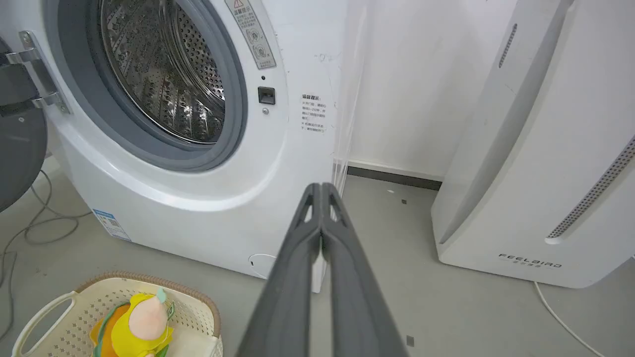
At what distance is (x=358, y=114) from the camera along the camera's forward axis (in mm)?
825

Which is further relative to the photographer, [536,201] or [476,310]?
[476,310]

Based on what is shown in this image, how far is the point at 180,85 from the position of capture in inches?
24.96

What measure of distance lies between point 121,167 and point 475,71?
2.990 ft

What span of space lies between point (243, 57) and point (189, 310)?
471mm

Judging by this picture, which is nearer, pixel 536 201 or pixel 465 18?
pixel 536 201

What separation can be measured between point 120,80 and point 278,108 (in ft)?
1.288

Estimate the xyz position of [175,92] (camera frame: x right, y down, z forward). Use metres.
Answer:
(-0.374, -0.227, 0.642)

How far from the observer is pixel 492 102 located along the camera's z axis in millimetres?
491

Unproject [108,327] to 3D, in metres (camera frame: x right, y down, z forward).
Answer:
(-0.391, 0.280, 0.440)

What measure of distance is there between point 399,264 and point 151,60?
0.810 metres

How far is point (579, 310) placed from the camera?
581 mm

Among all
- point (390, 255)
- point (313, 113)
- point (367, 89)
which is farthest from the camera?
point (367, 89)

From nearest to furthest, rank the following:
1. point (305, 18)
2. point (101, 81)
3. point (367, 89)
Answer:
point (305, 18) → point (101, 81) → point (367, 89)

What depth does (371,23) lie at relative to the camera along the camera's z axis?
0.661 metres

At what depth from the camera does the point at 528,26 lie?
396mm

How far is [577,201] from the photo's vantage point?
44.5 centimetres

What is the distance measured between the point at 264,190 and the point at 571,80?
0.500 metres

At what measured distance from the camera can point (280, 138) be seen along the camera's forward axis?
1.178 ft

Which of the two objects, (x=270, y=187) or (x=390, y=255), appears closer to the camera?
(x=270, y=187)

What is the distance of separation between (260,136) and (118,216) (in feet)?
1.613

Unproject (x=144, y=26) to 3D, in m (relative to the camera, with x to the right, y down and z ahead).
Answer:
(-0.373, -0.330, 0.513)

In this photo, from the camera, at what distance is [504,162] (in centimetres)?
45.9
